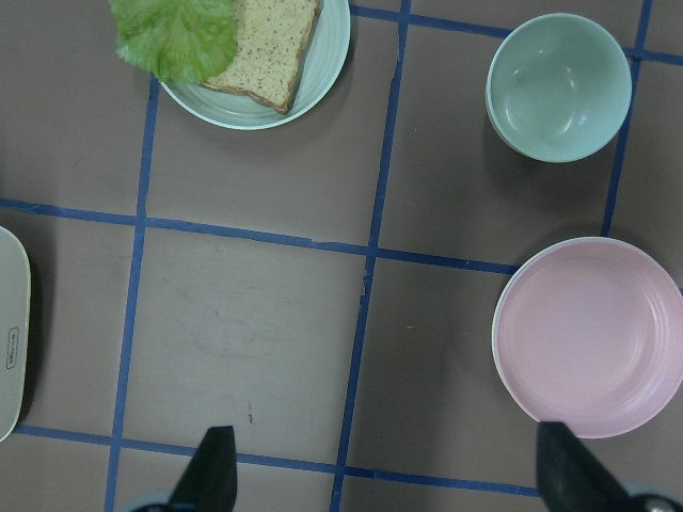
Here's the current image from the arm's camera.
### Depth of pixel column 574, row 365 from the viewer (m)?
around 0.527 metres

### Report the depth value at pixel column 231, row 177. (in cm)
around 51.3 centimetres

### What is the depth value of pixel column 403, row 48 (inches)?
around 19.9 inches

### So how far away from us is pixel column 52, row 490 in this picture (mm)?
around 535 millimetres

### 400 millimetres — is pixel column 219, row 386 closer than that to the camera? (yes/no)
no

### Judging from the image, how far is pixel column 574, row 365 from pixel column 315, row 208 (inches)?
around 12.7 inches

